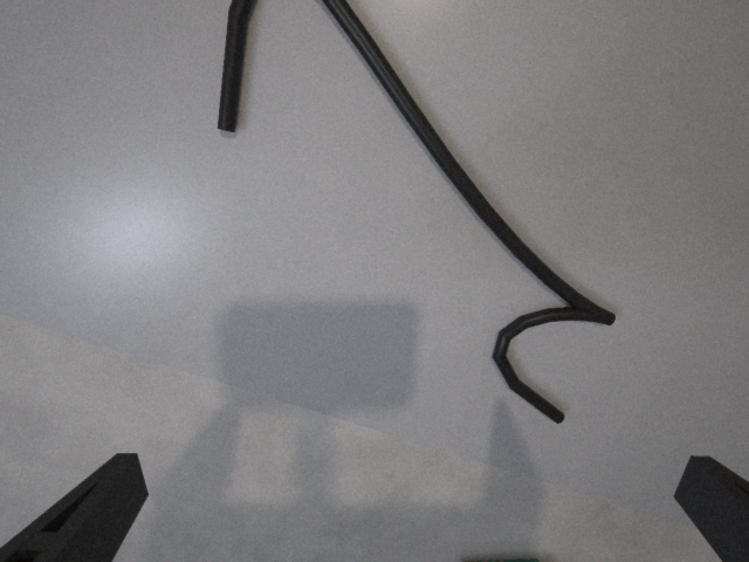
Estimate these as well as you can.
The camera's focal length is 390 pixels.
How should the jaws travel relative to themselves to get to pixel (33, 501)?
=> 20.7 centimeters to the left, 13.9 centimeters down and 10.7 centimeters forward
Is pixel (507, 238) less than 6.2 centimeters from where the fingers end? (Y/N)
=> N
What's the along-axis gap between the gripper tips and pixel (331, 355)?
=> roughly 10.4 centimeters
left/right distance from the fingertips to pixel (331, 355)
=> 2.8 centimeters to the left
